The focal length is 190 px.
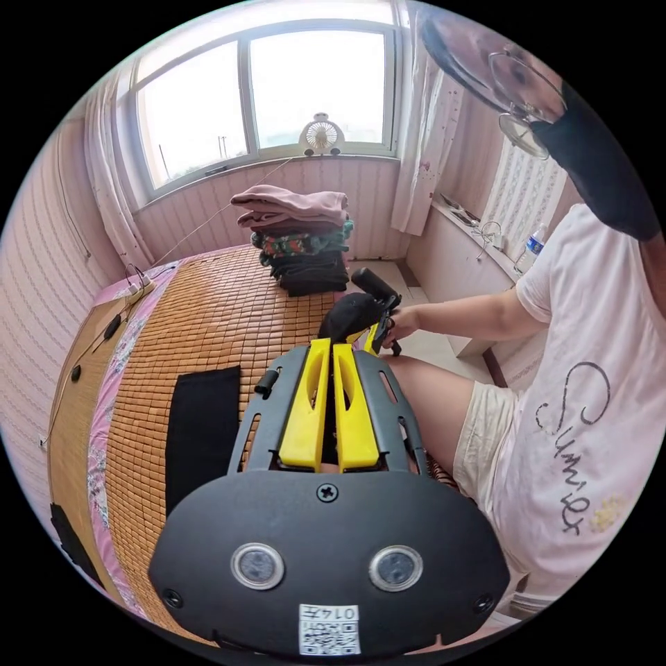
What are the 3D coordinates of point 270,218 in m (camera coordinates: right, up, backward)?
(-0.160, 0.303, -0.420)

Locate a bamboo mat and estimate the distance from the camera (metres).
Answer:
(208, 305), 0.619 metres

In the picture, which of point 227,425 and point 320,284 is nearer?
point 227,425

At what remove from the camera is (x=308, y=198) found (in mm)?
408

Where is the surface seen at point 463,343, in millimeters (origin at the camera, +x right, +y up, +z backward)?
(579, -15, -763)

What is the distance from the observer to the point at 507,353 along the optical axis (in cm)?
65.3

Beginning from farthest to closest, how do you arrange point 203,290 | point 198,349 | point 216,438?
point 203,290, point 198,349, point 216,438

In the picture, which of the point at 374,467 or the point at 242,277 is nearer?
the point at 374,467

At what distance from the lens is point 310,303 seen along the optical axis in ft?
1.91

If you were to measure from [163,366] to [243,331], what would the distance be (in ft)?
1.01

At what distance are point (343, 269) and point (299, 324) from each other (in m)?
0.22

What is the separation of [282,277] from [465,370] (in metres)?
0.88

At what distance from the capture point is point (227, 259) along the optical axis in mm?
791

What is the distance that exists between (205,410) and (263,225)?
0.50m

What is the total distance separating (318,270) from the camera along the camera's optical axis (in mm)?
570

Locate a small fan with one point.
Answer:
(321, 135)

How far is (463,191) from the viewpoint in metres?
0.71

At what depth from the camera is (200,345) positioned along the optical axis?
0.52 metres

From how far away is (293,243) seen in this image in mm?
501

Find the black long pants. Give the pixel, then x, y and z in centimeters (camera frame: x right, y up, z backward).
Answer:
[201,423], at (-32.4, -20.4, -38.5)
